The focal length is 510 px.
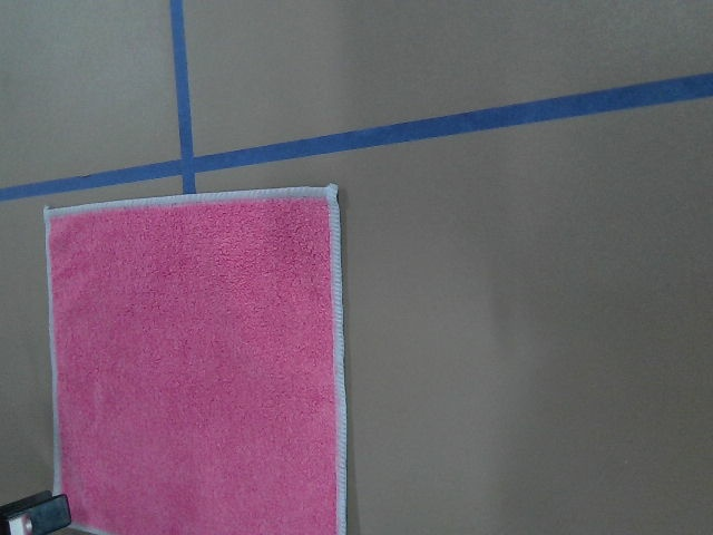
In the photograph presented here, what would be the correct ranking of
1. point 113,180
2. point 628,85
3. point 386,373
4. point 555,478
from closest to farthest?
1. point 628,85
2. point 555,478
3. point 386,373
4. point 113,180

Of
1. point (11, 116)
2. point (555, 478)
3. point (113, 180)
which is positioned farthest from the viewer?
point (11, 116)

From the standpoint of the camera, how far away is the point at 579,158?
0.240 meters

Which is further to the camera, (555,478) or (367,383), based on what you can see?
(367,383)

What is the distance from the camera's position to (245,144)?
316mm

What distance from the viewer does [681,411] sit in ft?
0.749

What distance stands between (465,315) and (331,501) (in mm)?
135

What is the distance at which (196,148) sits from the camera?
0.331 metres

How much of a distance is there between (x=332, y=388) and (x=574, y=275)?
144mm

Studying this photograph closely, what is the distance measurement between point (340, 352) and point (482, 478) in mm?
100

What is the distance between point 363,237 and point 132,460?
23.4 cm

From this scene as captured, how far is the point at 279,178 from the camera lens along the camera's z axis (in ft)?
1.007

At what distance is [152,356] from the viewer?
34.8cm

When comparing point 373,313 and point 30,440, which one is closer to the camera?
point 373,313

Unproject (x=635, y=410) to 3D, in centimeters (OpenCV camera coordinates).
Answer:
(12.8, 6.7, 23.6)

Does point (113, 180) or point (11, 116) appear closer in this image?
point (113, 180)

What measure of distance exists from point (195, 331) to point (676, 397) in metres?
0.269

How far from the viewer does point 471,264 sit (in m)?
0.263

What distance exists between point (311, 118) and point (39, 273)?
0.258 metres

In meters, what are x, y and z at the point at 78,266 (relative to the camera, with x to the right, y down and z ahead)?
(-0.205, 0.001, 0.378)

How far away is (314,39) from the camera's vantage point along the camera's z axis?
29.3cm

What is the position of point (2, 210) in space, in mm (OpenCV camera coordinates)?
(-284, -45, 411)

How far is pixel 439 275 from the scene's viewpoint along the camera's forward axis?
27.0cm
